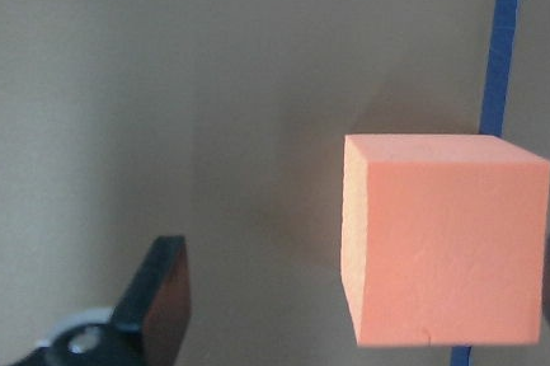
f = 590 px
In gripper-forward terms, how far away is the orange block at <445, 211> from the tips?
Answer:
3.2 cm in the pointing direction.
